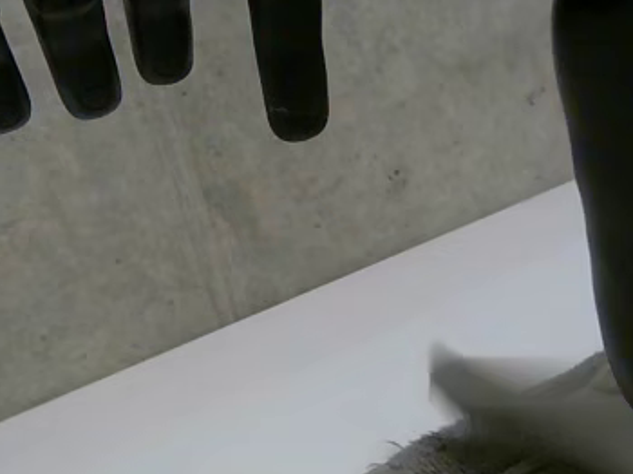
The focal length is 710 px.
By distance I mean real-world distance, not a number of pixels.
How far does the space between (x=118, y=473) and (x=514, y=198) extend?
54.2 cm

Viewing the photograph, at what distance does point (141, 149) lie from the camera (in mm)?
591

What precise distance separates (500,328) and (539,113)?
38.8 cm

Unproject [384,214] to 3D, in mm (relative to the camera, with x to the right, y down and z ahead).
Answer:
(67, -22, 716)

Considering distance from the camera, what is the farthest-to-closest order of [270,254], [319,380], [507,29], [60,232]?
[507,29], [270,254], [60,232], [319,380]

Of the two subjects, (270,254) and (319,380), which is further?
(270,254)

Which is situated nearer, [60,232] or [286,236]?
[60,232]

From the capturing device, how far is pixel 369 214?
70.7 centimetres

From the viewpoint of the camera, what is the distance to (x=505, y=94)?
30.98 inches

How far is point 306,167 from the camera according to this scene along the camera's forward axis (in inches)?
26.36

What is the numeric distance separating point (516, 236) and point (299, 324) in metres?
0.245

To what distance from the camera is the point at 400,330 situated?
536 mm

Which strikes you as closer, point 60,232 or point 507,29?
point 60,232

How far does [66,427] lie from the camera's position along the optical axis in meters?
0.500

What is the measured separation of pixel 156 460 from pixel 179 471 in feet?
0.082

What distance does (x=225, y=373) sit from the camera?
0.527m

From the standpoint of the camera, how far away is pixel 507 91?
0.788 meters

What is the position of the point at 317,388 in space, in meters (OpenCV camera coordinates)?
(0.000, 0.102, 0.475)

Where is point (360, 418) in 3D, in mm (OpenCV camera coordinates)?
(27, 110, 423)

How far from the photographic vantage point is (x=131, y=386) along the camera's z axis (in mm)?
546

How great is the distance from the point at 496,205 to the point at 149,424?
1.539ft

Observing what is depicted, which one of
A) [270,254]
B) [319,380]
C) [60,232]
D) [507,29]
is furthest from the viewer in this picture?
[507,29]

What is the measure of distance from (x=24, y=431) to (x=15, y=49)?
0.287m
